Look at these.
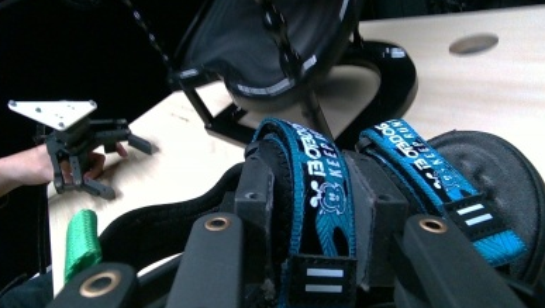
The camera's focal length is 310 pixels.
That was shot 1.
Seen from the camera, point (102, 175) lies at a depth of 527 millimeters.
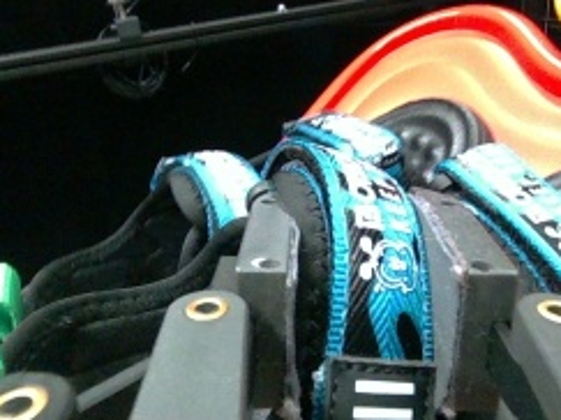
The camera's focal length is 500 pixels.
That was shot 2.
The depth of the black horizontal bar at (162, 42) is 1013 millimeters.
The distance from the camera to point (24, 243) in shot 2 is 1147 millimeters.
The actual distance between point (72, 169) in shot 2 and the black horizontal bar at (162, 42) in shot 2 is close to 344 millimeters.
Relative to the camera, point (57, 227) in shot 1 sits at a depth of 455 millimeters.
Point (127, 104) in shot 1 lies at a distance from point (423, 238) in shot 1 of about 1305 millimeters.
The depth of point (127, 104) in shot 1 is 1204 millimeters.
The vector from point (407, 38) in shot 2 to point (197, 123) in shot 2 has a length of 911 millimeters.
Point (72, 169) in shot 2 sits 1113 millimeters from the camera.
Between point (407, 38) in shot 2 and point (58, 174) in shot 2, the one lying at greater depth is point (58, 174) in shot 2.
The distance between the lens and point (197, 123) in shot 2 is 1171 millimeters.
